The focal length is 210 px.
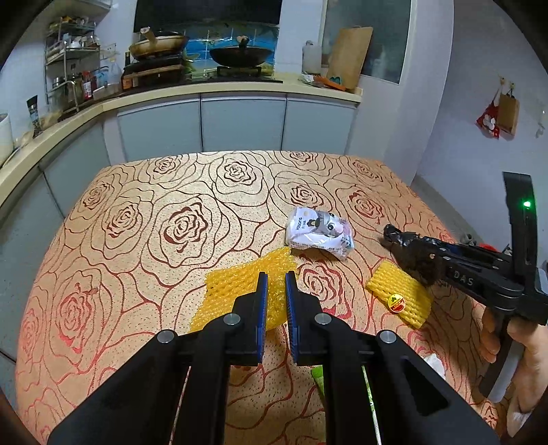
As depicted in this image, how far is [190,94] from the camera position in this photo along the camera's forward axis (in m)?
0.661

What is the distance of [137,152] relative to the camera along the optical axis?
0.733 m

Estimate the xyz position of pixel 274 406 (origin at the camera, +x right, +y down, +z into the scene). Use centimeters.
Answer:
(0.0, 13.1, 11.4)

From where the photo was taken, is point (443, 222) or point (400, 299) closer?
point (400, 299)

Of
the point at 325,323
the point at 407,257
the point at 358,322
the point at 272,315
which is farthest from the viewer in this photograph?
the point at 407,257

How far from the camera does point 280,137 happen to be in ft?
2.990

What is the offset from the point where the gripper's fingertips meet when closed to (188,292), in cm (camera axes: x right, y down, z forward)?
(-7.8, 2.5, 4.7)

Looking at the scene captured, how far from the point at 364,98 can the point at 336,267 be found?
0.984 m

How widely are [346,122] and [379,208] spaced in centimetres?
83.5

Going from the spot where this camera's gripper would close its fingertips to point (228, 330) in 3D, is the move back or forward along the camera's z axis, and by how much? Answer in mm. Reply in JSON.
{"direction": "back", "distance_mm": 63}

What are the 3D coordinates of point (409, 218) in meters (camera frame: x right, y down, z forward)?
(0.223, -0.014, 0.295)

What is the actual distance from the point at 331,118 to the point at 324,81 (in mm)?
205

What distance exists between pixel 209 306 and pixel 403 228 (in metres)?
0.285

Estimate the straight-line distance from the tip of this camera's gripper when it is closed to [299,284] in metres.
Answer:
0.074

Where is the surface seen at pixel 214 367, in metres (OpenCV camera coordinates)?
(-0.017, 0.041, 0.051)

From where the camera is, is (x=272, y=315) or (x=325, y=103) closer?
(x=272, y=315)

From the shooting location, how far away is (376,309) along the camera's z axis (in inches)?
7.08

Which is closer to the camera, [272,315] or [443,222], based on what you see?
[272,315]

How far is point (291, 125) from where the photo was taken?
0.883 meters

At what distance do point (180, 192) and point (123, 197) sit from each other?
0.100m

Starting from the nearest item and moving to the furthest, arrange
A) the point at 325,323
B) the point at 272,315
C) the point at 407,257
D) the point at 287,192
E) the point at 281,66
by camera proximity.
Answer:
the point at 325,323 < the point at 272,315 < the point at 407,257 < the point at 287,192 < the point at 281,66

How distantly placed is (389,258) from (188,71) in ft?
4.608

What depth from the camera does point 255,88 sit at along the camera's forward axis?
0.724m

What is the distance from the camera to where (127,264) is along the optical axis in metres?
0.187

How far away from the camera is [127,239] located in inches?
8.32

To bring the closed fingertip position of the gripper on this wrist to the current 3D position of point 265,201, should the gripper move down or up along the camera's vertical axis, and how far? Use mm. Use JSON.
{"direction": "up", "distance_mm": 71}

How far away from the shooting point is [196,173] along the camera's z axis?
0.329 m
